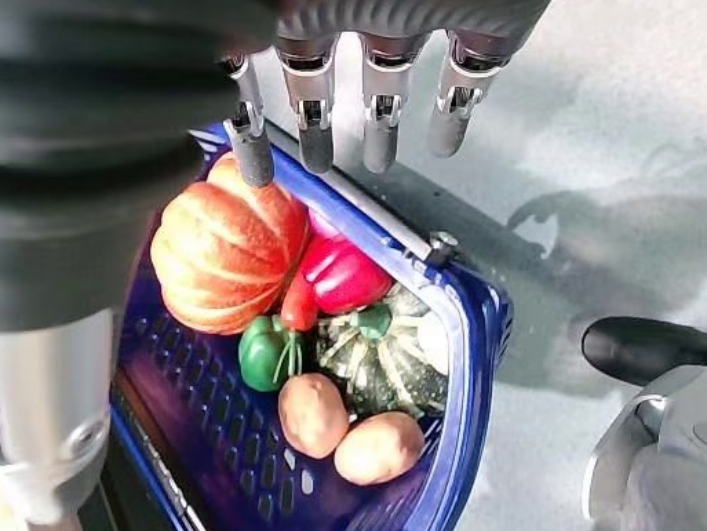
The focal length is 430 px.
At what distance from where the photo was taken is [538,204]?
60.9 centimetres

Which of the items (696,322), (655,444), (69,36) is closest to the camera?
(69,36)

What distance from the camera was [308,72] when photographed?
0.434 ft

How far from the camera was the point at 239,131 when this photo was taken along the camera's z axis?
14.3 cm

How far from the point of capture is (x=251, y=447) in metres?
0.451

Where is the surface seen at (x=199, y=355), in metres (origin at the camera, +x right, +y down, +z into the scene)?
(-0.185, 0.107, 0.517)

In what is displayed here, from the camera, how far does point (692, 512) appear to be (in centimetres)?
18.2

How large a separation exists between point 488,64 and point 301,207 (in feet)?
1.211

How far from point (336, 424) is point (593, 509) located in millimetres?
255

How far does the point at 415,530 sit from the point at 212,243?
315 mm

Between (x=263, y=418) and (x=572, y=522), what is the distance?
450 mm

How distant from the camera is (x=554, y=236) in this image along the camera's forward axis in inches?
23.57

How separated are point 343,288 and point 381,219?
6.78 inches

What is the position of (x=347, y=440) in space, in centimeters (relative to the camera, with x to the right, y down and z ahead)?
(-0.6, 17.7, 44.0)

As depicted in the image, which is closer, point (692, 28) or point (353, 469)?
point (353, 469)

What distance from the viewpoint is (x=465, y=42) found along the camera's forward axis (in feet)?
0.390

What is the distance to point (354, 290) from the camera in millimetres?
445

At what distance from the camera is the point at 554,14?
1.989 ft

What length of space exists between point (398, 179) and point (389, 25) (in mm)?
645

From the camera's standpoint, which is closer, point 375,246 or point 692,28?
point 375,246

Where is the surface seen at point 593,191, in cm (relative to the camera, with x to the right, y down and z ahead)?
(31.3, -9.7, 57.7)

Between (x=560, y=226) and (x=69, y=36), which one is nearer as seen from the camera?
(x=69, y=36)

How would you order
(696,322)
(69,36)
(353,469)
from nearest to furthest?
(69,36) < (353,469) < (696,322)
